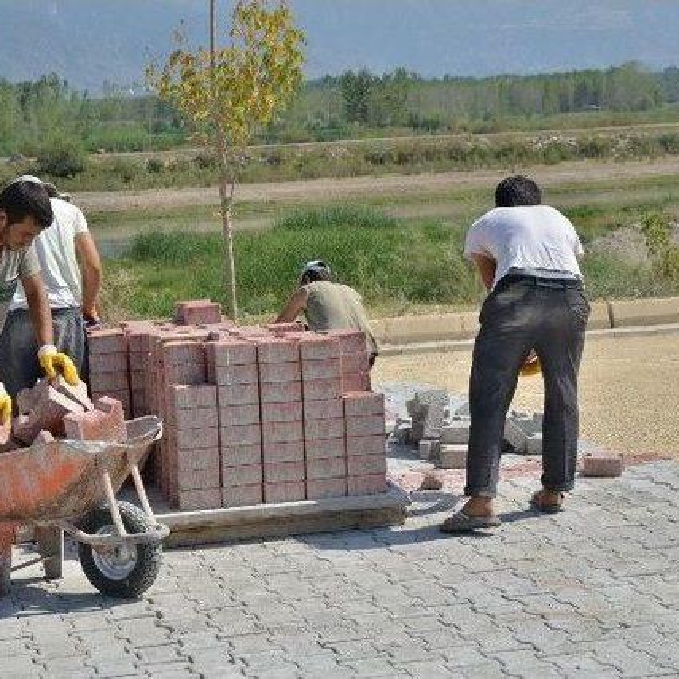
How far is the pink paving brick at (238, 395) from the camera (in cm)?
903.9
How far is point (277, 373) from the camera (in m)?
9.086
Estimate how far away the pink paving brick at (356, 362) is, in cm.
943.8
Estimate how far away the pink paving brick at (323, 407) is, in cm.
917.2
